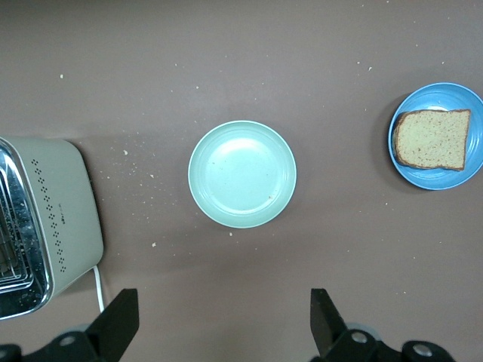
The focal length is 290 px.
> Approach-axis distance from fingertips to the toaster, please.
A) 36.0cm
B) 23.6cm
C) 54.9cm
B) 23.6cm
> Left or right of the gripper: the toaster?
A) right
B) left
B) left
